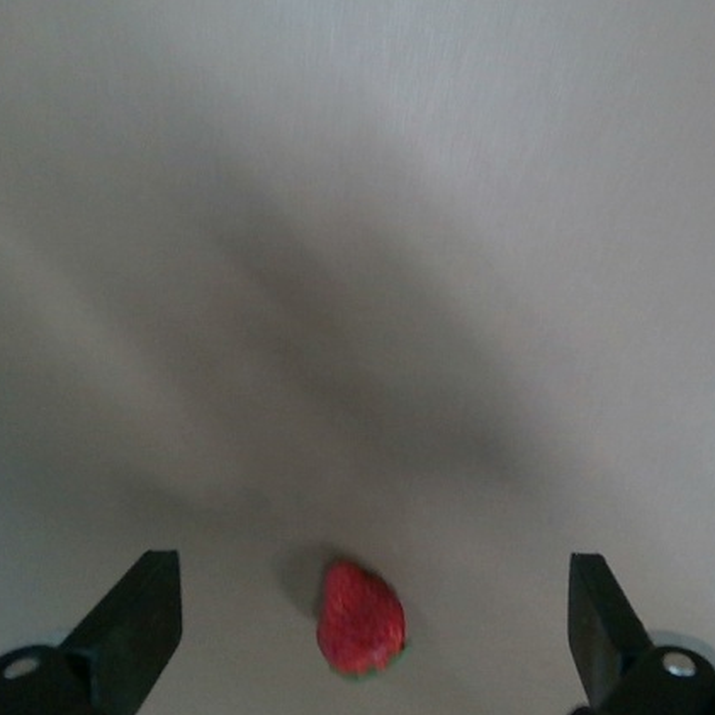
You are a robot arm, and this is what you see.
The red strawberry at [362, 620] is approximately 1.2 in in width.
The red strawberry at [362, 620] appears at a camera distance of 8.9 in.
